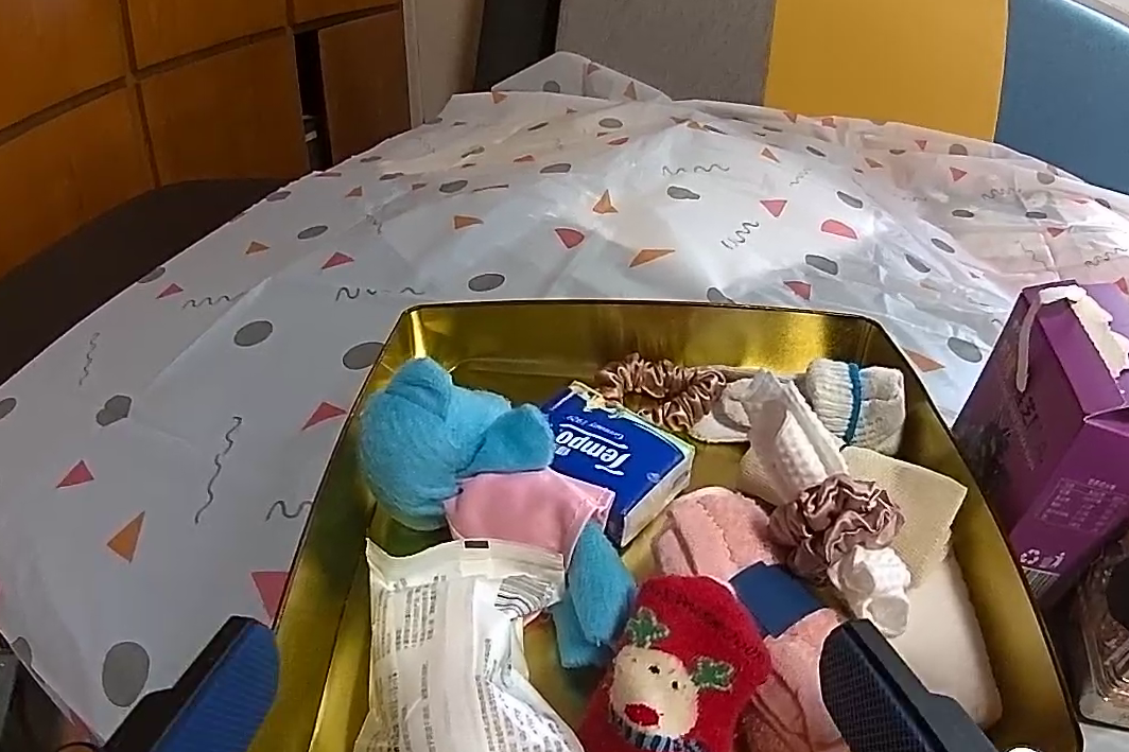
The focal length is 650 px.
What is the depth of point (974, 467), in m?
0.274
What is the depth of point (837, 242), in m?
0.538
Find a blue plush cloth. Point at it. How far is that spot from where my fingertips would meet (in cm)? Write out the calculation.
Where the fingertips would meet: at (546, 598), depth ≈ 13.1 cm
Blue plush cloth: at (432, 432), depth ≈ 24.8 cm
Ahead = object depth − fingertip depth = 24.8 − 13.1 = 11.7 cm
Right of the fingertips ≈ -4.4 cm
Down from the fingertips ≈ -3.3 cm
Total distance = √(ahead² + right² + down²) = √(11.7² + (-4.4)² + (-3.3)²) = 12.9 cm
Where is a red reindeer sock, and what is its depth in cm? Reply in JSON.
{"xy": [661, 715], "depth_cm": 19.1}
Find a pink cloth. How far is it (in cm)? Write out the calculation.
Pixel: (543, 509)
Edges: (456, 494), (604, 521)
Size in the image = √((604 − 456)² + (521 − 494)²) = 150 px
Real size ≈ 6.0 cm
Distance = focal length × real size / size in the image = 650 × 6.0 / 150 = 26.0 cm
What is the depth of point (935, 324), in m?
0.450
